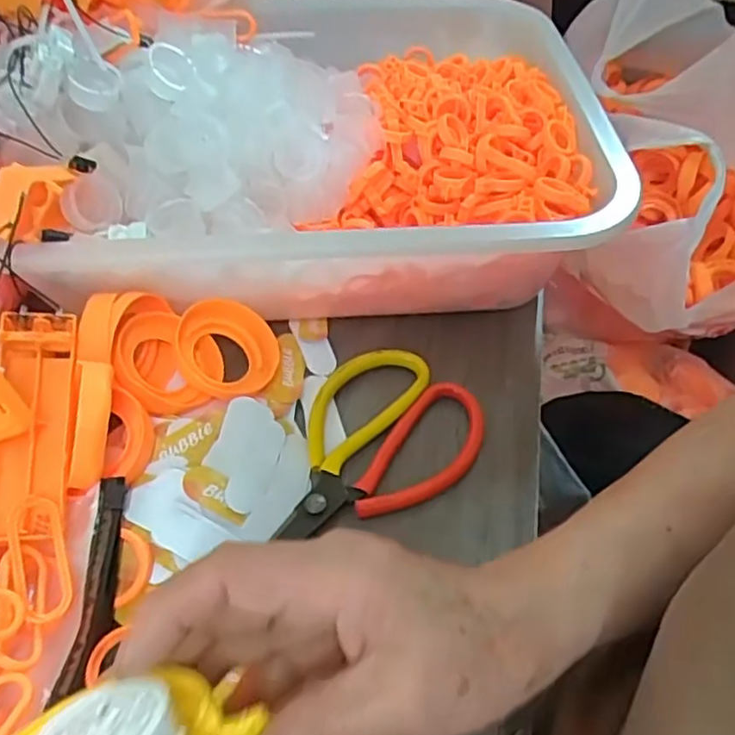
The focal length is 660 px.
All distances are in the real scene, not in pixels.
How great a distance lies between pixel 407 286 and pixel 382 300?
2.1cm

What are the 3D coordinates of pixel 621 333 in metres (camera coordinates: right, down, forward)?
(0.271, -0.036, 0.701)

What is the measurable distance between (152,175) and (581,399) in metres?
0.427

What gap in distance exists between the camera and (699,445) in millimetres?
287

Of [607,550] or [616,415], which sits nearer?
[607,550]

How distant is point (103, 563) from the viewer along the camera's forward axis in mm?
290

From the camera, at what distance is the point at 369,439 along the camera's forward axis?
1.163 feet

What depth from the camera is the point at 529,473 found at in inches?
13.58

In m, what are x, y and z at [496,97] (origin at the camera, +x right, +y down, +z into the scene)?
(0.082, -0.171, 0.420)

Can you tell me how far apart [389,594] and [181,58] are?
0.349 meters

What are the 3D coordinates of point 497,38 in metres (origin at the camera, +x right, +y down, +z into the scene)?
(0.099, -0.251, 0.505)

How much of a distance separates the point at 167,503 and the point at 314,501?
69 mm

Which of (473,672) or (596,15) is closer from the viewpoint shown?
(473,672)

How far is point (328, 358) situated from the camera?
1.298 feet

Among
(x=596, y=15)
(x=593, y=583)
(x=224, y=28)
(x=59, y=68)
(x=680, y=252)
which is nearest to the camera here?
(x=593, y=583)

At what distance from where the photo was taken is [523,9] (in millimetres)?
497

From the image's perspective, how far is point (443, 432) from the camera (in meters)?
0.359

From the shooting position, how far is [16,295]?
0.329 metres

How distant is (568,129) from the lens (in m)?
0.408

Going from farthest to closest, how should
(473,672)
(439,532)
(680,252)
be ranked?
(680,252)
(439,532)
(473,672)

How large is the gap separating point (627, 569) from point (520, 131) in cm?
27.5

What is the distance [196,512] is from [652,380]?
1.629ft

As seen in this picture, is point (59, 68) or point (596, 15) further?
point (596, 15)
